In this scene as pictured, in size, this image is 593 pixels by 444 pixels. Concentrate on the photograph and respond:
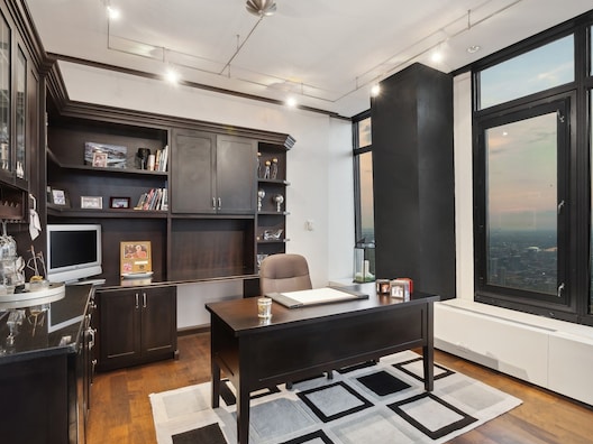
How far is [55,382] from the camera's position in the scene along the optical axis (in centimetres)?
136

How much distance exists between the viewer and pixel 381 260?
155 inches

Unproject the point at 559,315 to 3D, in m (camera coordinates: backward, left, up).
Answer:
(-2.99, -2.31, -0.82)

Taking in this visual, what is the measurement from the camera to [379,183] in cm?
395

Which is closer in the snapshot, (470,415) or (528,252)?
(470,415)

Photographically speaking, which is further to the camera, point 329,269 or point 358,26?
point 329,269

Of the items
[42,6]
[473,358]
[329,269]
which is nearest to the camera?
[42,6]

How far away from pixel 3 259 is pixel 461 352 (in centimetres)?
371

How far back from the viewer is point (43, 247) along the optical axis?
2591 mm

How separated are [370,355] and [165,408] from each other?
59.2 inches

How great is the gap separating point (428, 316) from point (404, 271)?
973 mm

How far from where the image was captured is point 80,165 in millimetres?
3362

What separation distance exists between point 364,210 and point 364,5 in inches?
120

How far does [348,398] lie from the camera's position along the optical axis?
2.59 m

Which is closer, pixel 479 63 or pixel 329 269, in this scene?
pixel 479 63

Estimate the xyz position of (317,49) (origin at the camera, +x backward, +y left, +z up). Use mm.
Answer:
(-3316, -202, 1659)

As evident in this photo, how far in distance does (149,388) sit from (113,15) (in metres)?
2.99

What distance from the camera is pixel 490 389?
106 inches

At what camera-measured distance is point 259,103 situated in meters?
4.48

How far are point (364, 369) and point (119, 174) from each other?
10.2ft

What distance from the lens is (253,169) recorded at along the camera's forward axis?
4.06 m

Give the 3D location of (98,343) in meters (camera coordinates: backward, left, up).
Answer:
(-3.07, 1.74, -1.07)

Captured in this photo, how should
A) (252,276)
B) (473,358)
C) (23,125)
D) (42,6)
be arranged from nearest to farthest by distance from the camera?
1. (23,125)
2. (42,6)
3. (473,358)
4. (252,276)
